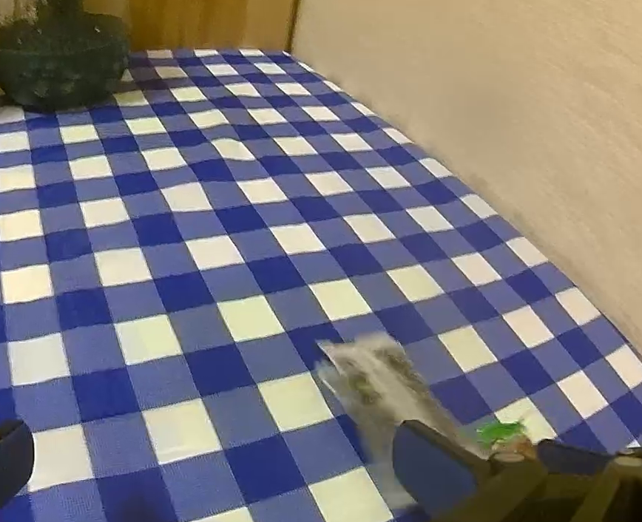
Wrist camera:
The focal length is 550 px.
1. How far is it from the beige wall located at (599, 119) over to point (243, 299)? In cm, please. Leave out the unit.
27
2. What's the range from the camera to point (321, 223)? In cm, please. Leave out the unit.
36
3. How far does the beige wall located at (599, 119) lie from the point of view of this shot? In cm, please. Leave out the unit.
34
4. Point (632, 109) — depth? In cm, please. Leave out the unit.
31
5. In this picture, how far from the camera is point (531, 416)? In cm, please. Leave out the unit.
27
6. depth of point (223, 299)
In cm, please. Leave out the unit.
29
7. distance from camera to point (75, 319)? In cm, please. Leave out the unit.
25
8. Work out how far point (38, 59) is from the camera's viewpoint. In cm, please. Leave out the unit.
37
